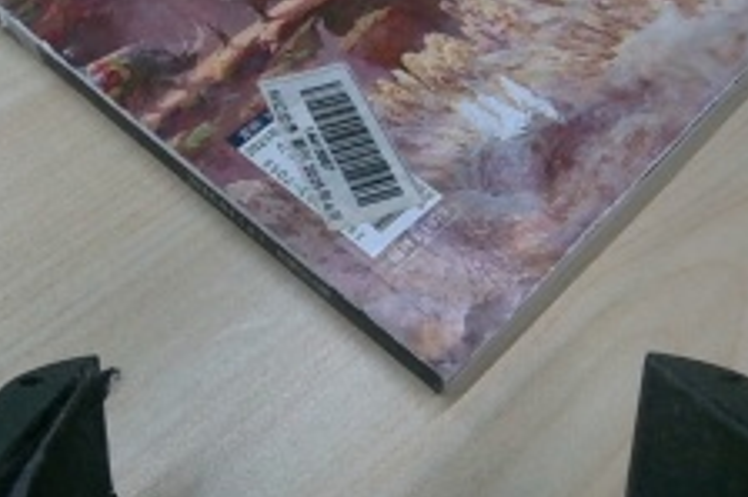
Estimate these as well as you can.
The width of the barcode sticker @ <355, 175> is 1.9 centimeters.
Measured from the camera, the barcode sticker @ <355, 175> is 13.8 centimeters away.
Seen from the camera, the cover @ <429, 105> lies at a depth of 14.7 centimeters.
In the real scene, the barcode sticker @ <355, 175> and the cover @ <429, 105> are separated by 2.4 centimeters, point to point.
